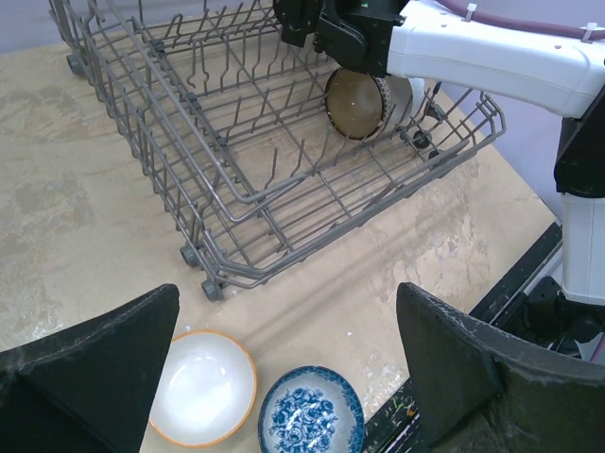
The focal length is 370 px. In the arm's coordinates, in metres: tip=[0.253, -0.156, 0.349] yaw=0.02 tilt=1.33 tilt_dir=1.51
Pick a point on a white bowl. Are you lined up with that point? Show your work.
White bowl: pixel (206, 389)
Where the gripper would land if lowered straight down: (217, 376)
Gap right in the image: about -0.011 m
Gap up in the image: about -0.014 m
Image right, in the arm's axes = (cos(yaw), sin(yaw)) = (cos(0.02), sin(0.02)) = (1.000, 0.020)
Image up, in the arm's axes = (-sin(yaw), cos(yaw)) = (-0.020, 1.000)
Move = gap right * image right + gap up * image up = -0.011 * (1.000, 0.020) + (-0.014) * (-0.020, 1.000) = (-0.011, -0.014) m
New position = tip + move = (0.253, -0.156) + (-0.011, -0.014) = (0.242, -0.170) m
Distance to move = sqrt((-0.011)^2 + (-0.014)^2) = 0.018 m
Lined up (within 0.02 m)? 0.018 < 0.02, so yes
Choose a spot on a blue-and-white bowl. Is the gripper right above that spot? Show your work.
Blue-and-white bowl: pixel (312, 414)
Where the gripper would land if lowered straight down: (217, 376)
Gap right in the image: about 0.115 m
Gap up in the image: about -0.039 m
Image right, in the arm's axes = (cos(yaw), sin(yaw)) = (cos(0.02), sin(0.02)) = (1.000, 0.020)
Image up, in the arm's axes = (-sin(yaw), cos(yaw)) = (-0.020, 1.000)
Move = gap right * image right + gap up * image up = 0.115 * (1.000, 0.020) + (-0.039) * (-0.020, 1.000) = (0.116, -0.037) m
New position = tip + move = (0.253, -0.156) + (0.116, -0.037) = (0.369, -0.193) m
Distance to move = sqrt(0.116^2 + (-0.037)^2) = 0.122 m
Lined up (within 0.02 m)? 0.122 >= 0.02, so no
